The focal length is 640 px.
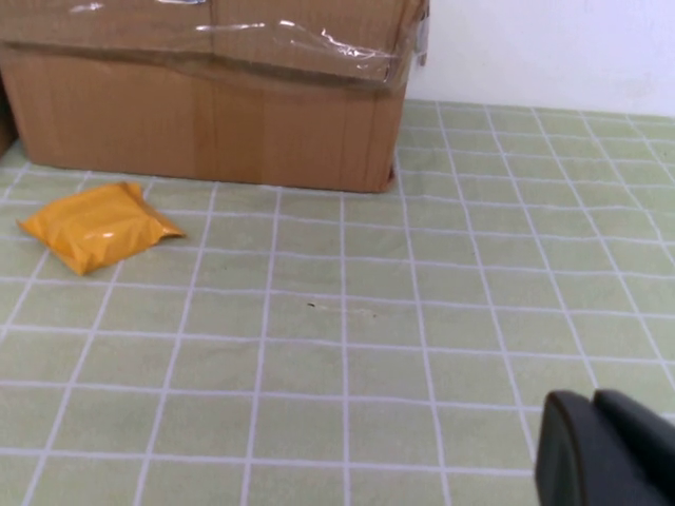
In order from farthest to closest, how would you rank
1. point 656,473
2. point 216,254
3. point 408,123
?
point 408,123 → point 216,254 → point 656,473

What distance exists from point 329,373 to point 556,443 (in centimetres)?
26.7

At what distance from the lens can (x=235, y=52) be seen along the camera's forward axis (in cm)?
42.5

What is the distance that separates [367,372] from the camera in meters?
0.372

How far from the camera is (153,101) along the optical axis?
46.0 cm

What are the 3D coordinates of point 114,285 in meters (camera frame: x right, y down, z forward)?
(-0.140, 0.011, 0.407)

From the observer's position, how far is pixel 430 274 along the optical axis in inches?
17.52

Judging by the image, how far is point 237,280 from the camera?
42.1 centimetres

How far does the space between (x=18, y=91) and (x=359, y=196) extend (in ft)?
0.848

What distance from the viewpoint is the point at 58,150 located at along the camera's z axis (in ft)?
1.609

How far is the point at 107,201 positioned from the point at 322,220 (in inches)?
5.98

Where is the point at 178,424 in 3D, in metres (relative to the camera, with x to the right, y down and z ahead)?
(-0.081, 0.081, 0.333)

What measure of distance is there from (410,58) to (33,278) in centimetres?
28.3

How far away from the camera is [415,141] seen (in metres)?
0.592

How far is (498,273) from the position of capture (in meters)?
0.452

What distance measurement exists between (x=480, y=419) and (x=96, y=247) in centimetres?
25.6

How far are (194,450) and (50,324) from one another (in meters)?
0.125

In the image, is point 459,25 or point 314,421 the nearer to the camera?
point 314,421

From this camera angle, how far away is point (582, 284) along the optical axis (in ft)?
1.480

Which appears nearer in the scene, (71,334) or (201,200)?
(71,334)

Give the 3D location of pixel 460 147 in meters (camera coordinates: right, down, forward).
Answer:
(0.115, -0.111, 0.590)

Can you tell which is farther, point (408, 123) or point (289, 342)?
point (408, 123)

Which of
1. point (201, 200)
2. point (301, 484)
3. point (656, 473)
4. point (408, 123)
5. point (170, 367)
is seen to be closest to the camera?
point (656, 473)
